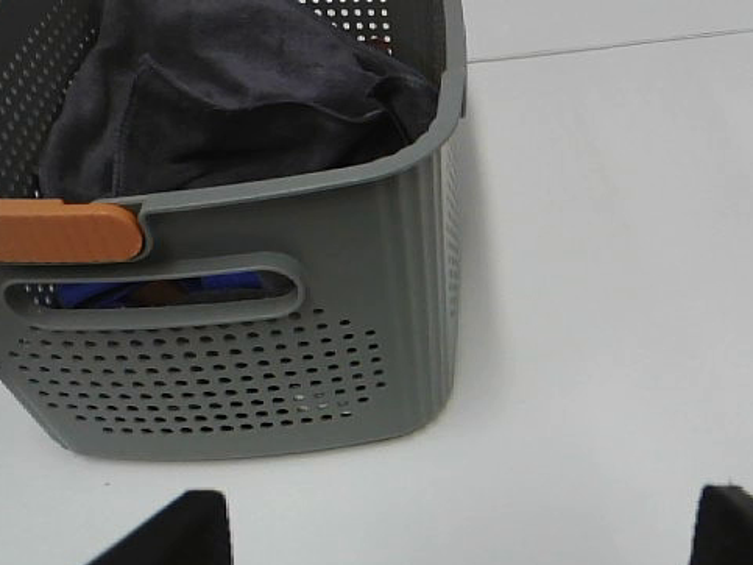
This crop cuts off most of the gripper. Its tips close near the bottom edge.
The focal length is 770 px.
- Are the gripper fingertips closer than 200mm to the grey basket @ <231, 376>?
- No
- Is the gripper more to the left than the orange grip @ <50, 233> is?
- No
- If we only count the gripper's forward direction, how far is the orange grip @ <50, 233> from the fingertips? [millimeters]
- 175mm
